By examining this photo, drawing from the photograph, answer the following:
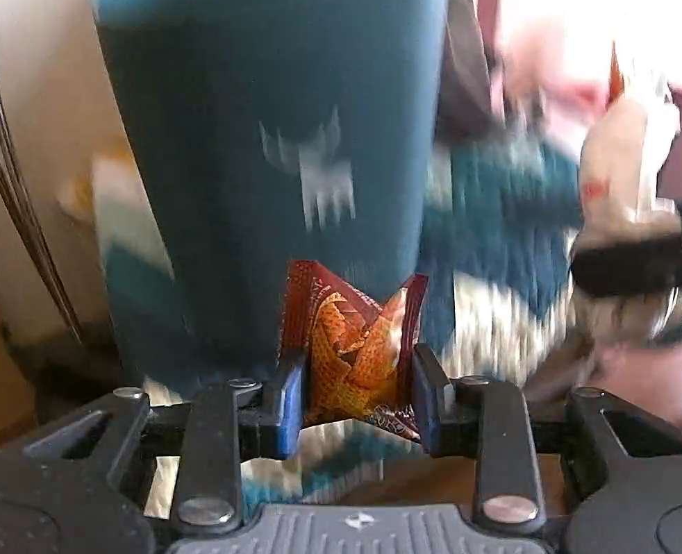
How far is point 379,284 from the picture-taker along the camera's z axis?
40.7cm

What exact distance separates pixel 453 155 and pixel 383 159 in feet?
1.078

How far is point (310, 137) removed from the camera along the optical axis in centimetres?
28.3

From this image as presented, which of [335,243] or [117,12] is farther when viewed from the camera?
[335,243]

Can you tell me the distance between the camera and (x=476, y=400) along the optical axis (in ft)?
0.334

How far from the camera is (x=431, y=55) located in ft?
0.966

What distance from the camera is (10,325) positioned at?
0.771 m

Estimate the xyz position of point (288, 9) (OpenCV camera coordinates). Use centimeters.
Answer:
(-2.6, -12.7, 22.5)

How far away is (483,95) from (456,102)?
0.037 m

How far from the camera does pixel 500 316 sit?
45.6 centimetres

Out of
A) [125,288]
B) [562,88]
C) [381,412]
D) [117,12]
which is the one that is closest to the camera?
[381,412]

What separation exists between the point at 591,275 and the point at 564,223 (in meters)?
0.412

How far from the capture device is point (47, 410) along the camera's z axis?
742 mm

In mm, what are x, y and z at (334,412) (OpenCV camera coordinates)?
(-2, 37, 138)

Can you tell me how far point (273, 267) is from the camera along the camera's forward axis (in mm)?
342

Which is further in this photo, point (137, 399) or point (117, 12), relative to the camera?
point (117, 12)

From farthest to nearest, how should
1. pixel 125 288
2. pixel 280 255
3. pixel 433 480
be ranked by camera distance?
pixel 433 480 > pixel 125 288 > pixel 280 255

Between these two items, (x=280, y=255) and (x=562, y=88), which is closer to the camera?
(x=280, y=255)

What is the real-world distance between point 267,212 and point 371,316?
17.9 cm

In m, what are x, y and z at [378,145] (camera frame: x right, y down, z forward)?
(0.022, -0.080, 0.310)

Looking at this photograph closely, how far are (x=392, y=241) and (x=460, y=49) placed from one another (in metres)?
0.354

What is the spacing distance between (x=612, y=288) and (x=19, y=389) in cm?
88.0

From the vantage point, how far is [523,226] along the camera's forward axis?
0.520 metres
